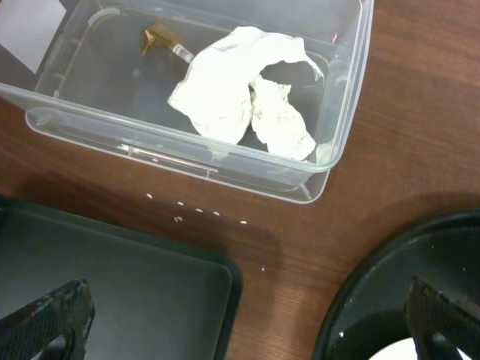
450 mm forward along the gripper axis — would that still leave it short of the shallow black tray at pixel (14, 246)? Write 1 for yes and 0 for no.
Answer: 0
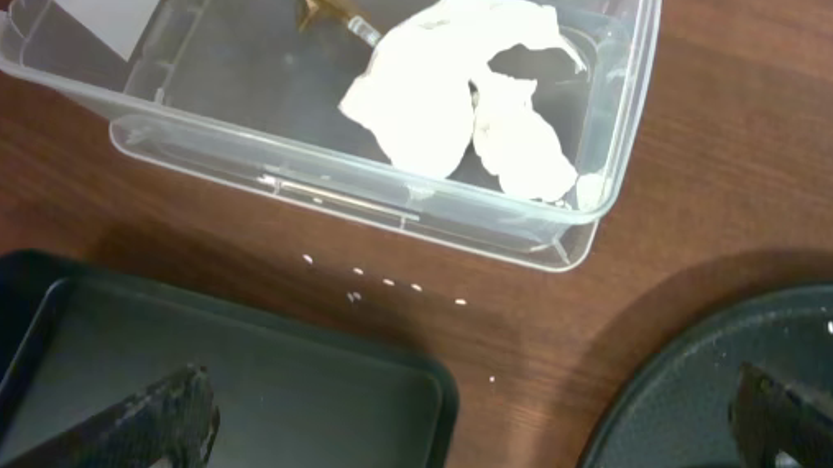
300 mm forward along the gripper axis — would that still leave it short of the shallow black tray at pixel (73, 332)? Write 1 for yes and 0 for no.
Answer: 0
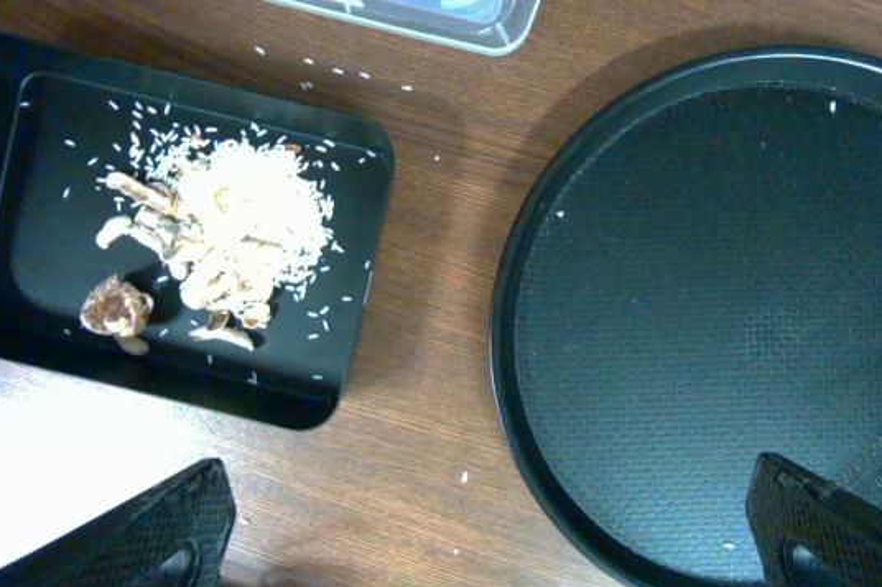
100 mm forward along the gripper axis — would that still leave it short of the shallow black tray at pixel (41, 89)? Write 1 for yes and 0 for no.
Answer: 1
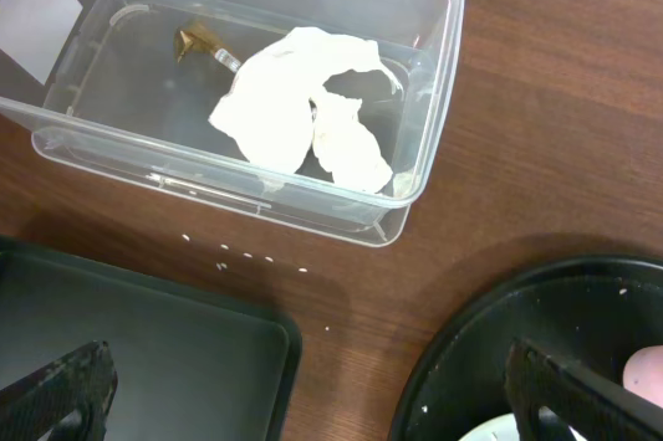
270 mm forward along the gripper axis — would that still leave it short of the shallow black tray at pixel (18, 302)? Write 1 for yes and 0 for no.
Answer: 0
